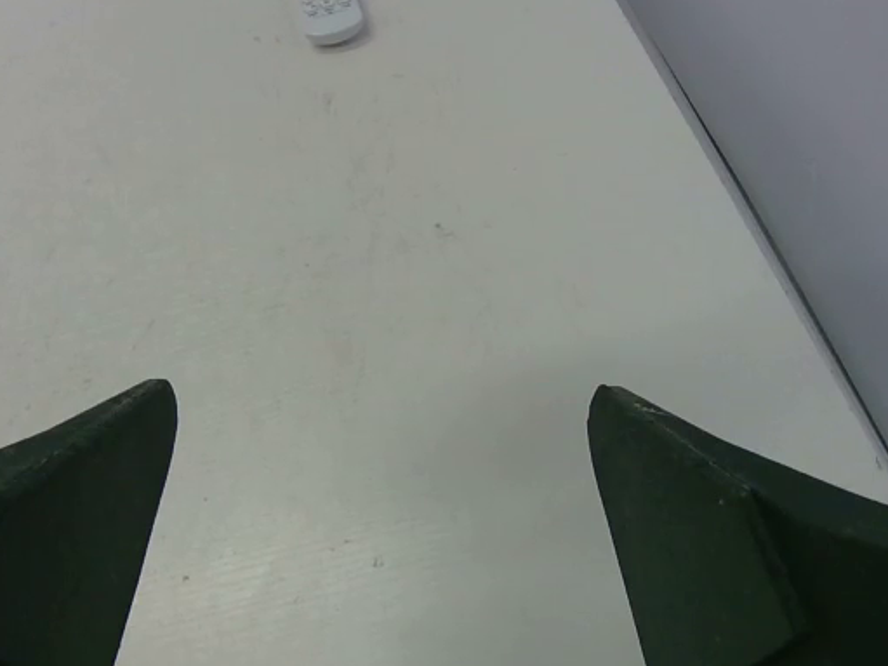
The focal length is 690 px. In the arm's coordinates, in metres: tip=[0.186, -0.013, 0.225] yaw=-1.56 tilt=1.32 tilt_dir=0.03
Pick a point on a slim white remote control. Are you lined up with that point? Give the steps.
Slim white remote control: pixel (332, 18)
Where the gripper would land, going straight down: (427, 541)
Offset right in the picture ≈ -0.061 m
Offset up in the picture ≈ 0.375 m
Picture right, in the arm's axes = (cos(yaw), sin(yaw)) = (cos(-1.56), sin(-1.56)) = (0.011, -1.000)
Picture up, in the arm's axes = (-sin(yaw), cos(yaw)) = (1.000, 0.011)
Move = offset right × picture right + offset up × picture up = -0.061 × (0.011, -1.000) + 0.375 × (1.000, 0.011) = (0.374, 0.065) m
New position = tip + move = (0.186, -0.013) + (0.374, 0.065) = (0.560, 0.052) m
Length of the move = √(0.374² + 0.065²) = 0.380 m
Lined up (within 0.02 m)? 0.380 ≥ 0.02, so no
